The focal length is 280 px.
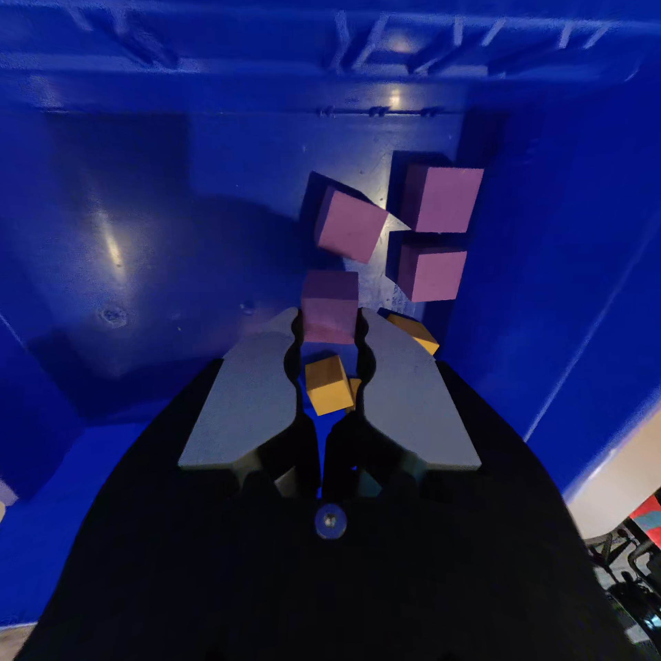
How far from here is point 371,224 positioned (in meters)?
0.122

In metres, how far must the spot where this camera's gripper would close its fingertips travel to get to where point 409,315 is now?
0.064

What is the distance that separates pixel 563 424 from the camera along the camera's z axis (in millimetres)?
117

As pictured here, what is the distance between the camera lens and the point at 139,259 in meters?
0.144

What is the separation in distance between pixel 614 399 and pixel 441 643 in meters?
0.106

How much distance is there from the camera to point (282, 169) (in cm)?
12.9

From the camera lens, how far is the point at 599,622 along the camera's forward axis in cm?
4.2

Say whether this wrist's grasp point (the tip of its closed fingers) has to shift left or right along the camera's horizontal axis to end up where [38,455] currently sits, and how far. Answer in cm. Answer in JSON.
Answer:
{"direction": "left", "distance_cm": 17.8}

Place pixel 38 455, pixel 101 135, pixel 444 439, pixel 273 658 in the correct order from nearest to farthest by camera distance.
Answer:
1. pixel 273 658
2. pixel 444 439
3. pixel 101 135
4. pixel 38 455

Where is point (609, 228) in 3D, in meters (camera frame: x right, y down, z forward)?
(0.094, -0.034, 0.093)

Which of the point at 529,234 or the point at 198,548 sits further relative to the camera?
the point at 529,234

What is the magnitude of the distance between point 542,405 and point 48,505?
27.2cm

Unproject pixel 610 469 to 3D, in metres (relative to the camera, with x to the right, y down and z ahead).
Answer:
(0.342, 0.170, 0.339)

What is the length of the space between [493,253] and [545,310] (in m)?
0.041

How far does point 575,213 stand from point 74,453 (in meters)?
0.303

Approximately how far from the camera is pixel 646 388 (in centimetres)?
8.9

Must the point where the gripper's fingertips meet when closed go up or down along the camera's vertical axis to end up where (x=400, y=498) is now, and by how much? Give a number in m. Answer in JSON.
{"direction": "down", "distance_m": 0.042}

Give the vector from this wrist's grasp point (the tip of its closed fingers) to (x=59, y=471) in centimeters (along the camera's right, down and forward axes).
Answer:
(-17.3, 9.8, 3.3)

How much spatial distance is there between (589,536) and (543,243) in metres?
0.627

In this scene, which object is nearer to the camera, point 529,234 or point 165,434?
point 165,434

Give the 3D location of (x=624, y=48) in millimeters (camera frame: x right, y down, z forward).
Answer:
(69, -66, 65)

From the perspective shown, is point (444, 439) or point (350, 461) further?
point (350, 461)

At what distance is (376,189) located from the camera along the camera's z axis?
0.453ft

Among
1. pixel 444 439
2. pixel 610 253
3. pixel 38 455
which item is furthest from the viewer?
pixel 38 455

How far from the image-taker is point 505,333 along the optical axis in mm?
142

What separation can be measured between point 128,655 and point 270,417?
4.4cm

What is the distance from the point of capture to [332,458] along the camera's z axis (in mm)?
157
